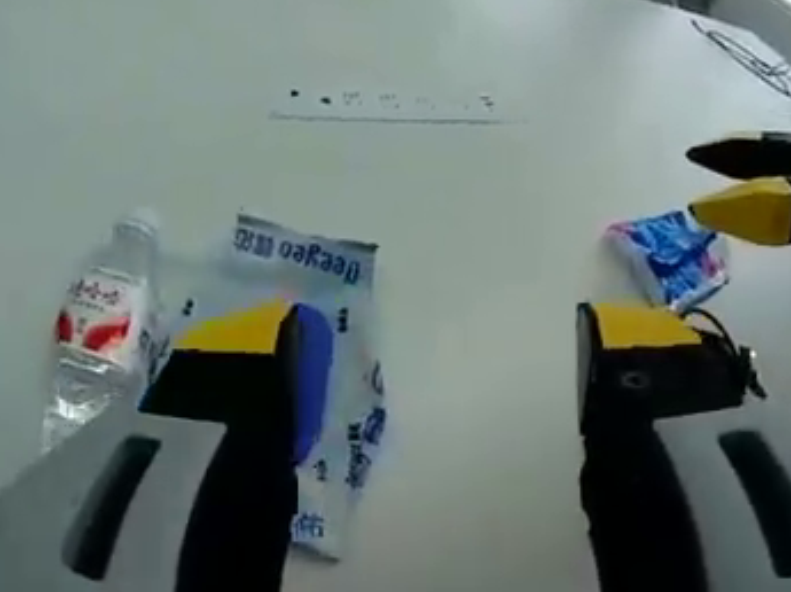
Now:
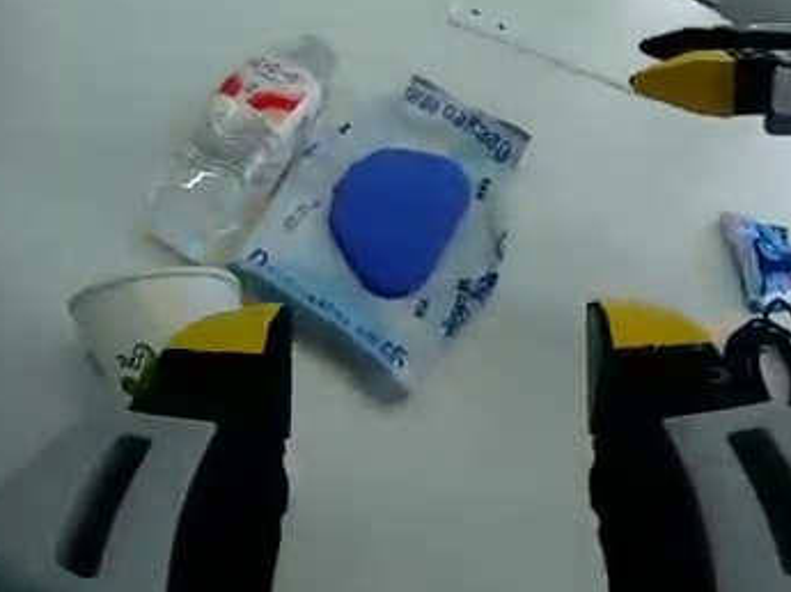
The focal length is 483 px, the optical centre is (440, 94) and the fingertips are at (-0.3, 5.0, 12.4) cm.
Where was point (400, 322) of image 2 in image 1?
[306, 491]
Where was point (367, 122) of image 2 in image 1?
[208, 291]
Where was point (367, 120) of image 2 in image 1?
[207, 288]
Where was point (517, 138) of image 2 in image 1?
[363, 253]
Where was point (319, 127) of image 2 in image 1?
[163, 322]
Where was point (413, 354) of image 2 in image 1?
[329, 518]
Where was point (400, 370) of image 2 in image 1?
[322, 539]
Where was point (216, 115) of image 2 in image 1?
[61, 367]
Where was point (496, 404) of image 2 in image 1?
[423, 531]
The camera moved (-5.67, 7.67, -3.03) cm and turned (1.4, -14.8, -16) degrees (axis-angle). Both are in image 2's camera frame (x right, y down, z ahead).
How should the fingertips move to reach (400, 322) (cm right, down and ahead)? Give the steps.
In image 1: (306, 491)
Lens distortion: too large to triangulate
Estimated depth ≈ 22.7 cm
Right of the camera ≈ -2.1 cm
Down from the camera ≈ 11.6 cm
Offset = (right, down, depth) - fingertips = (-2.1, 11.6, 22.7) - (-0.3, 5.0, 12.4) = (-1.8, 6.6, 10.3) cm
Between the fingers? no
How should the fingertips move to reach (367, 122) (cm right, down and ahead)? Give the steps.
In image 1: (208, 291)
Lens distortion: too large to triangulate
Estimated depth ≈ 32.5 cm
Right of the camera = (x - centre x) * depth / focal length = (367 - 440) * 32.5 / 483 = -4.9 cm
Down from the camera = (y - centre y) * depth / focal length = (122 - 94) * 32.5 / 483 = 1.9 cm
Offset = (right, down, depth) - fingertips = (-4.9, 1.9, 32.5) - (-0.3, 5.0, 12.4) = (-4.6, -3.1, 20.1) cm
Between the fingers? no
